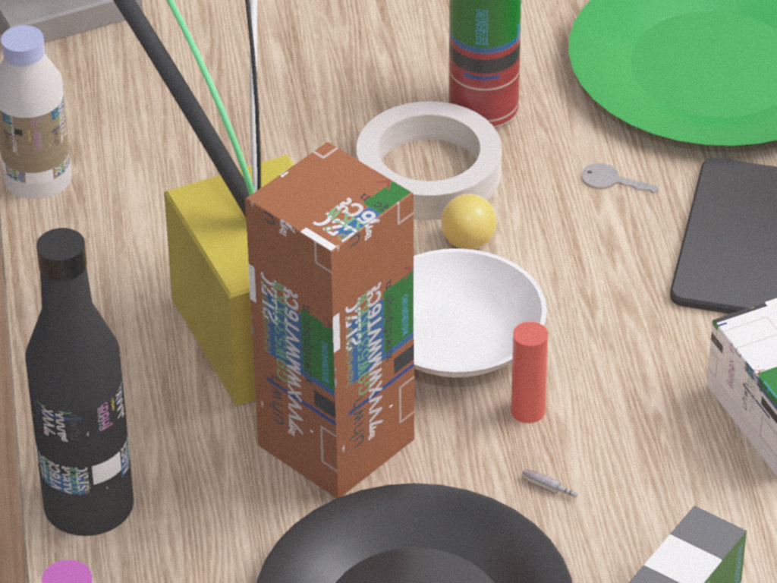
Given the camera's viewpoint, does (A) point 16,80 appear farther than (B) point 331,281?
Yes

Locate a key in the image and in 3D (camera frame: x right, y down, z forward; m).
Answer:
(610, 178), at (0.164, -0.084, 2.283)

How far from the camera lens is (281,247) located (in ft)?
6.354

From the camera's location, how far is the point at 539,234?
2.243 metres

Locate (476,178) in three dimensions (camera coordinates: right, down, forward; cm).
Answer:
(6.4, -8.2, 225.1)

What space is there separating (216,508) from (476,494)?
17.3cm

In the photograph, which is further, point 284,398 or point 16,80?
point 16,80

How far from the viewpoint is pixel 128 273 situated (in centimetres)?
221.5

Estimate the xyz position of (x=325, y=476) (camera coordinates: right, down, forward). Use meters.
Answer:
(-0.041, 0.122, 2.046)

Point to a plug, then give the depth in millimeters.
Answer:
(546, 482), 2051 millimeters

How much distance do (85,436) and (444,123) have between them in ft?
1.536

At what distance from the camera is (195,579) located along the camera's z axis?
6.564 feet

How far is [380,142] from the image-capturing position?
229.0 centimetres

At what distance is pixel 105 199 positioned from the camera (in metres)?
2.275

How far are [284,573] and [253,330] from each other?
0.159 metres

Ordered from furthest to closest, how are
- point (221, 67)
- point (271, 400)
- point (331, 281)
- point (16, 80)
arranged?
1. point (221, 67)
2. point (16, 80)
3. point (271, 400)
4. point (331, 281)

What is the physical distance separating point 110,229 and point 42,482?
28.7cm

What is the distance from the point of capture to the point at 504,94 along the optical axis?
2308 mm

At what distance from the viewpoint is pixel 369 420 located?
2033 mm
